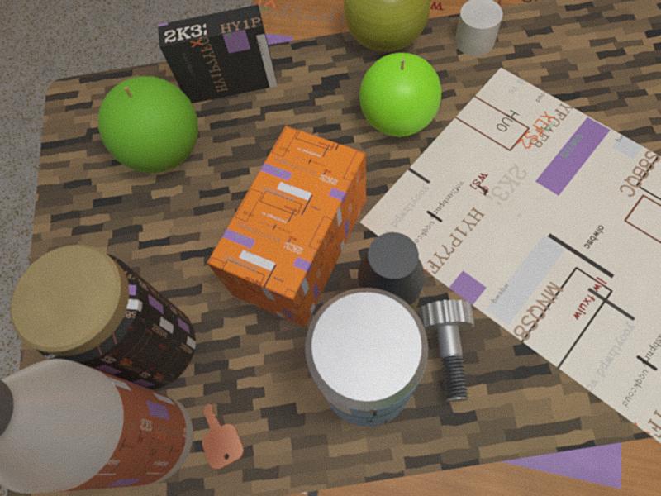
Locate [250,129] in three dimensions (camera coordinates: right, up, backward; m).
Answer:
(-0.075, 0.111, -0.484)

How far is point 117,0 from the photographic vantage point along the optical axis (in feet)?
5.562

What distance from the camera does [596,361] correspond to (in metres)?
0.380

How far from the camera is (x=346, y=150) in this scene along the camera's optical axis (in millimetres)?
380

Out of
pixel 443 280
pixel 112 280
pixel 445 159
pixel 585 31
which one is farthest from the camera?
pixel 585 31

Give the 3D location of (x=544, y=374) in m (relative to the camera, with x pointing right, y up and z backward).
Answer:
(0.157, -0.093, -0.379)

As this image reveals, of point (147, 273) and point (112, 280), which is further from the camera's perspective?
point (147, 273)

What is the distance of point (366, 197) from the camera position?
44.7 centimetres

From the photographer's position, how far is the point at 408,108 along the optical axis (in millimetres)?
419

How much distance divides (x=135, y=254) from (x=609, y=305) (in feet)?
1.260

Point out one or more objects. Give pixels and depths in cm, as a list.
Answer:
- cylinder [477, 26]: 47.0 cm
- box [218, 54]: 45.0 cm
- bolt [448, 331]: 37.0 cm
- key [221, 441]: 37.3 cm

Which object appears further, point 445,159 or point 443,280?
point 445,159

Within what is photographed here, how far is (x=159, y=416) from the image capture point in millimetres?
323

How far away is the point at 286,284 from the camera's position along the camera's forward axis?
0.342 meters

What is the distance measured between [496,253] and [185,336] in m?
0.252

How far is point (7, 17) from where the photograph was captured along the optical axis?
5.573ft

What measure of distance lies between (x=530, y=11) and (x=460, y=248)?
271 millimetres

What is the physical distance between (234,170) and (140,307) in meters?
0.196
